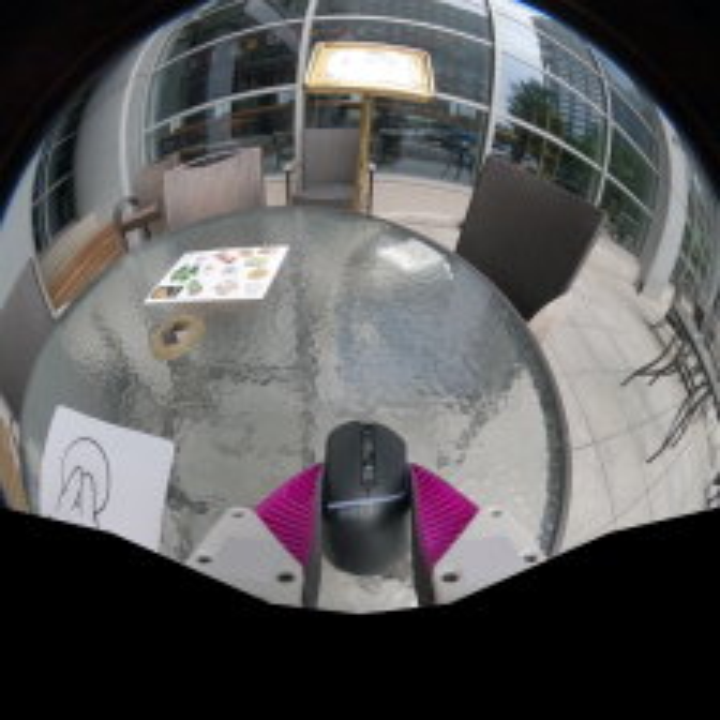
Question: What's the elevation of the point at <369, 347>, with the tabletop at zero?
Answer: Its height is 0.0cm.

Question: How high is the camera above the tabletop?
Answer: It's 21.3cm up.

